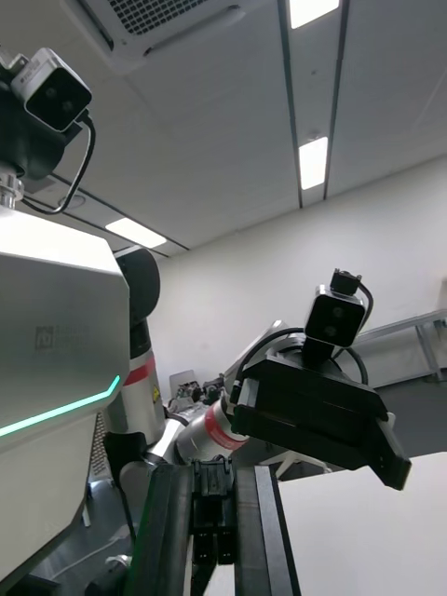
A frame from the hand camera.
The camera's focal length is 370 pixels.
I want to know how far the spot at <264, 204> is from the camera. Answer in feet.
Around 17.6 feet.
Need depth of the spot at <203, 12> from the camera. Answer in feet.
Around 6.8 feet.
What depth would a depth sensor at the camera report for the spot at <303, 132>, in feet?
Around 12.4 feet.
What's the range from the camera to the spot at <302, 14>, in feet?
Around 7.8 feet.
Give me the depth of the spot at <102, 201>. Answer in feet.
Around 14.0 feet.
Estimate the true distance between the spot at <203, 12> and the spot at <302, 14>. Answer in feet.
Around 2.4 feet.
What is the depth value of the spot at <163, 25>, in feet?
Around 6.9 feet.
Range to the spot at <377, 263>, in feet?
Around 17.3 feet.
